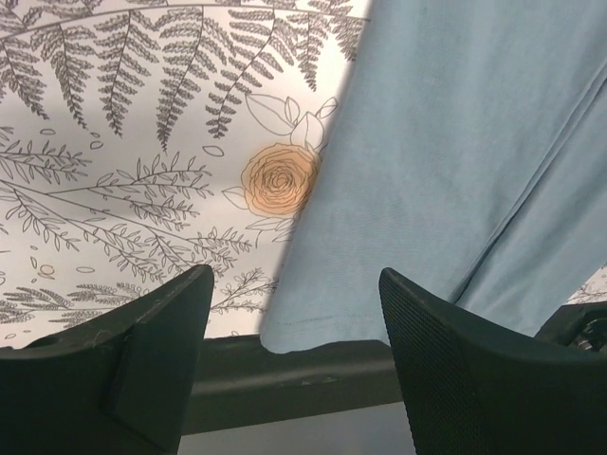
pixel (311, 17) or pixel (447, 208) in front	pixel (311, 17)
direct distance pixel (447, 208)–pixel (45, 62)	20 centimeters
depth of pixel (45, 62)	13 centimeters
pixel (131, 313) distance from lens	9 centimeters
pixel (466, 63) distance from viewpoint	16 centimeters
